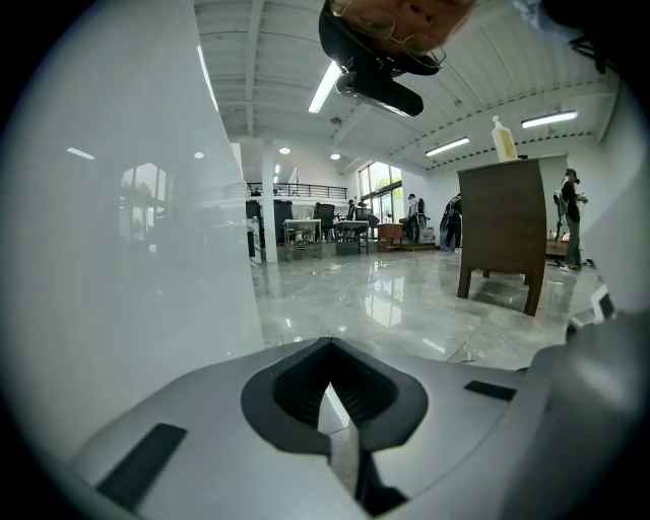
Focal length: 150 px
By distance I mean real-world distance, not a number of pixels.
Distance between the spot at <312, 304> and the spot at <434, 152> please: Close to 4.46 m.
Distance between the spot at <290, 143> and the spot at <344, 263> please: Close to 3.02 m.
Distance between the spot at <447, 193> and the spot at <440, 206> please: Close to 0.50 m.
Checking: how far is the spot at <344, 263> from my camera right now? It's about 2.29 m away.
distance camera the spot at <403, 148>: It's 3.37 m away.
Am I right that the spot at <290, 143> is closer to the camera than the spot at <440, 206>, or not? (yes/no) Yes.
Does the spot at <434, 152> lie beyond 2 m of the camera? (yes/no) Yes.
